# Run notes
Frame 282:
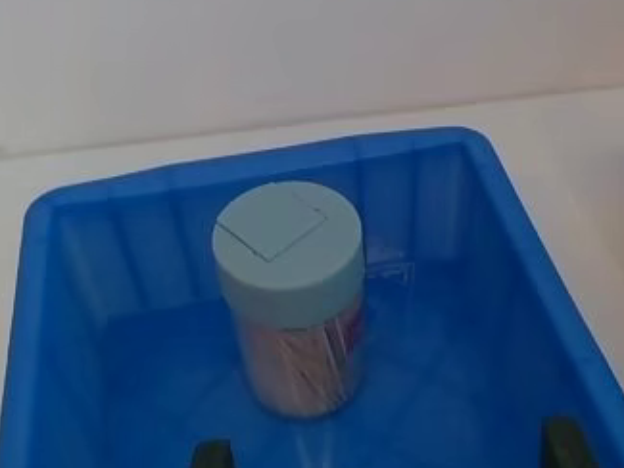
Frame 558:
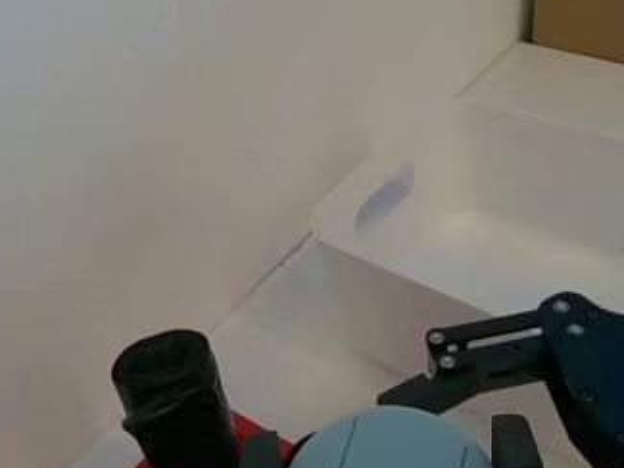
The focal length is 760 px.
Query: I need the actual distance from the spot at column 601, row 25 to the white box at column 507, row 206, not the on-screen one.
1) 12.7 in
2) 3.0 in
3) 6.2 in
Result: 1)
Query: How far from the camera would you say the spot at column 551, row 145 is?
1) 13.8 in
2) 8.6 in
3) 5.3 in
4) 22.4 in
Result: 4)
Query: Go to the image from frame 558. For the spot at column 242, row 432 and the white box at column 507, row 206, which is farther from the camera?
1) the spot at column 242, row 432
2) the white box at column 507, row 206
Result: 2)
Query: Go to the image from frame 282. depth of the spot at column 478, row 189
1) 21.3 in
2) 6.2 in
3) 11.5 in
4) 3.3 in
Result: 3)
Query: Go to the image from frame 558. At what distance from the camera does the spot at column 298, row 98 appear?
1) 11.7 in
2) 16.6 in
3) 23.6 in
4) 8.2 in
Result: 3)
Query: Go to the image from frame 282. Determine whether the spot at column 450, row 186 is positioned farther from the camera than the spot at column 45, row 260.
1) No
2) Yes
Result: 2)
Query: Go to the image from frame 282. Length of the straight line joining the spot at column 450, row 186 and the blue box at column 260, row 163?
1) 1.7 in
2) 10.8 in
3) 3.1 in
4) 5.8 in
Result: 3)
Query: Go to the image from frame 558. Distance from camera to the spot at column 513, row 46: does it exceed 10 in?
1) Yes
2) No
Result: 1)
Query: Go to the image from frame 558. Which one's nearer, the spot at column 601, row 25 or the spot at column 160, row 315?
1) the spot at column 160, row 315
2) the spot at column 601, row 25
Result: 1)
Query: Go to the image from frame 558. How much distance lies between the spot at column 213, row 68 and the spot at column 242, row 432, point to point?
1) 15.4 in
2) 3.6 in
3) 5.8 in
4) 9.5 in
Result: 4)
